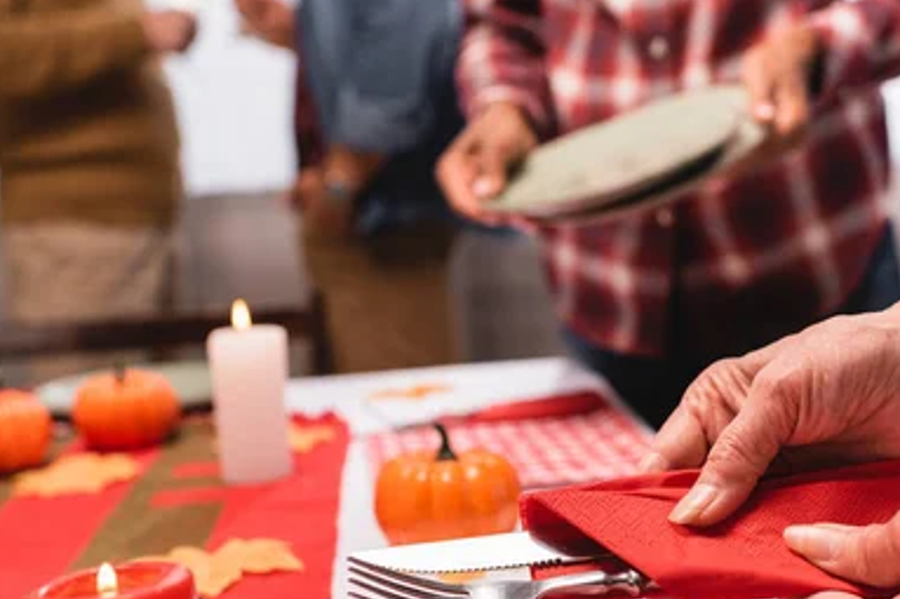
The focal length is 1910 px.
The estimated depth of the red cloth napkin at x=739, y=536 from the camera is 0.93 m.
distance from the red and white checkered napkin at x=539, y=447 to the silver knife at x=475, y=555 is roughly 0.44 m
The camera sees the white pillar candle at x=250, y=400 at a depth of 1.32 m.
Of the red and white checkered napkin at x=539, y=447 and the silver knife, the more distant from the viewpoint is the red and white checkered napkin.
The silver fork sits 0.90 m from the camera.
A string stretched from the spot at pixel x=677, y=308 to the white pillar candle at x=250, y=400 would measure 0.48 m.
